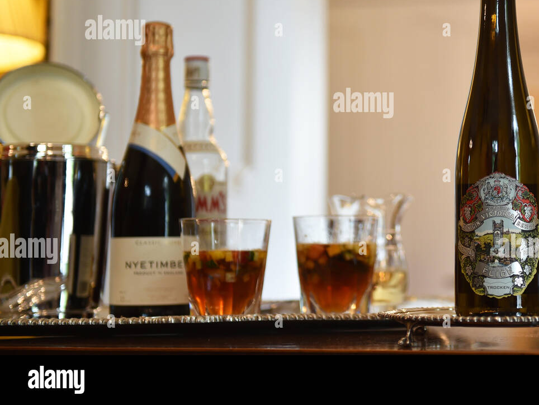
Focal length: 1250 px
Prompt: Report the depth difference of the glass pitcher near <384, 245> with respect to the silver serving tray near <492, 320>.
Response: 1.6 feet

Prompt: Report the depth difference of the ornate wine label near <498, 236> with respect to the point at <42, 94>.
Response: -0.9 feet

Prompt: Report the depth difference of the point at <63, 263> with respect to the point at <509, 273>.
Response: 0.6 feet

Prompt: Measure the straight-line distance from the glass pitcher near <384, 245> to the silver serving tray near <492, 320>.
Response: 1.6 feet

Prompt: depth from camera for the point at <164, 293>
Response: 4.3 feet

